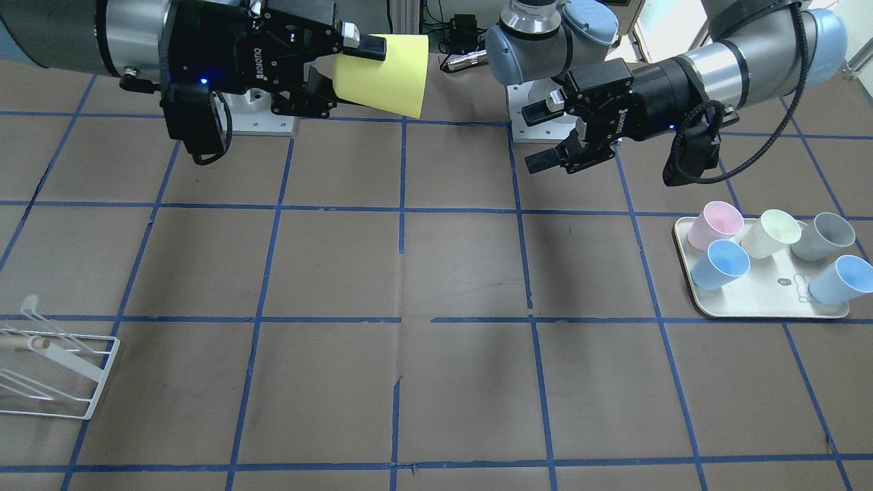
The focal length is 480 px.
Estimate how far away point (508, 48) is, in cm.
89.7
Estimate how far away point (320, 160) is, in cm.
102.8
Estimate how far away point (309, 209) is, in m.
0.957
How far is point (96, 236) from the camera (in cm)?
90.2
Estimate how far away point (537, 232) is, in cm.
95.4
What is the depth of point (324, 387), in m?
0.791
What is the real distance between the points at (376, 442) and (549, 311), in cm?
37.7
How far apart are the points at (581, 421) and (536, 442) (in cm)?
8.3
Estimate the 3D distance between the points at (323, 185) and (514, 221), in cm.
40.3
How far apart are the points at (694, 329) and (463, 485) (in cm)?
50.1
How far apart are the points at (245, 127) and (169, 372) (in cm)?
53.9
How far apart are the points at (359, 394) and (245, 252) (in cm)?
35.3
